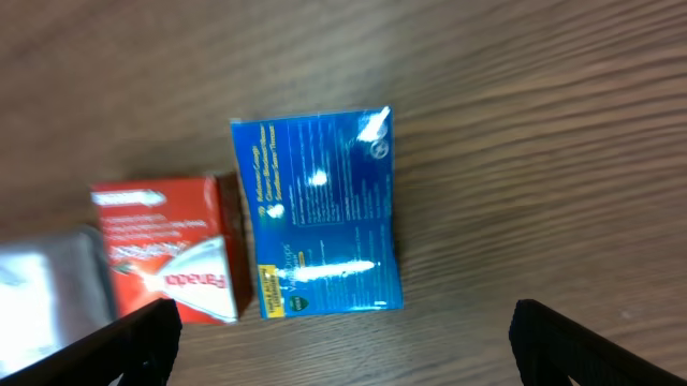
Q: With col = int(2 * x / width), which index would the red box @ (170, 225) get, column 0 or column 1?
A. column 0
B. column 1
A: A.
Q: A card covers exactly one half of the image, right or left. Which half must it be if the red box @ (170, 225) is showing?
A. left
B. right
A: B.
